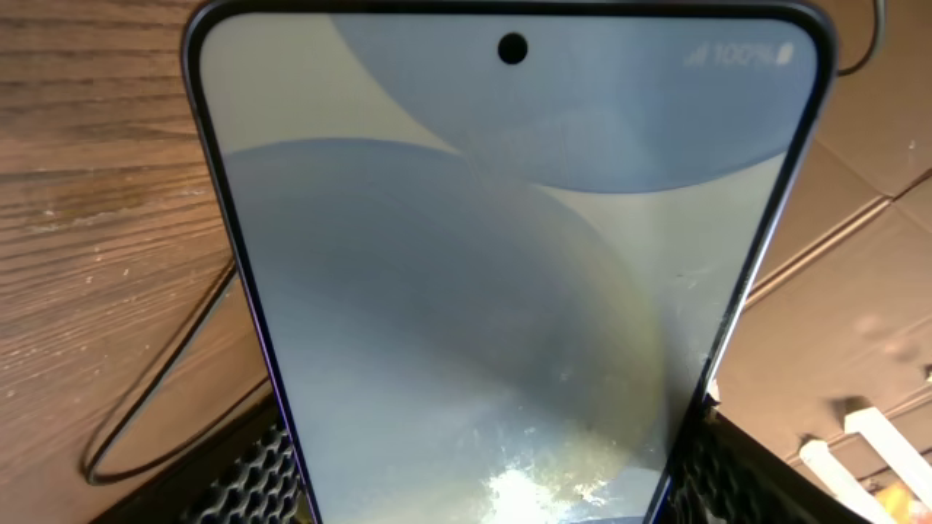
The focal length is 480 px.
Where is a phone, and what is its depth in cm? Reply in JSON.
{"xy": [503, 168], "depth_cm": 6.2}
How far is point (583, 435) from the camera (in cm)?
8.6
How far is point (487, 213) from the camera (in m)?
0.066
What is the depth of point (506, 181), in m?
0.063
